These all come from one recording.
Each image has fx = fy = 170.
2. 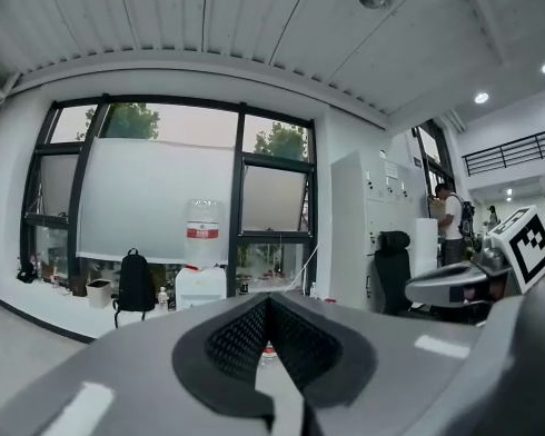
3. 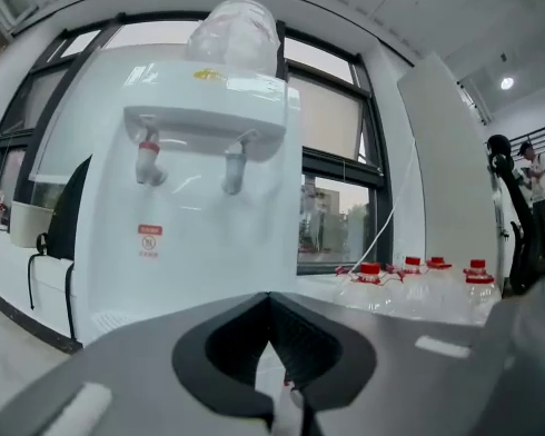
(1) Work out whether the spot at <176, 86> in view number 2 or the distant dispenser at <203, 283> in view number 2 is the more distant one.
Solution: the spot at <176, 86> in view number 2
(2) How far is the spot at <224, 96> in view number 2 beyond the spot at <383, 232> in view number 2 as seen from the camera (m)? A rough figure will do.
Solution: around 0.4 m
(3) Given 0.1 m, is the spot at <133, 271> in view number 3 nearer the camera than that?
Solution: no
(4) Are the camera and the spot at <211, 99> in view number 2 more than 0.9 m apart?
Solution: yes
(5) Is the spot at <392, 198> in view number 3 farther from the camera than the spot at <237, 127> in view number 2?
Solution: no
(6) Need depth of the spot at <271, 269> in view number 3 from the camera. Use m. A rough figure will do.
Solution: around 0.2 m
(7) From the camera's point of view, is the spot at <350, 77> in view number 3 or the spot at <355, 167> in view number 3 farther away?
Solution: the spot at <350, 77> in view number 3
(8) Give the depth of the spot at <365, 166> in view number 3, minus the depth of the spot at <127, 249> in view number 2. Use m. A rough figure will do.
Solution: -0.2 m
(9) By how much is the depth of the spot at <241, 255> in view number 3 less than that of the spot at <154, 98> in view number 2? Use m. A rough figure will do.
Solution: 1.2 m
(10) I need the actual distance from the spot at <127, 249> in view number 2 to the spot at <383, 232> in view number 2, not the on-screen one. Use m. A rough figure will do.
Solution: around 2.3 m
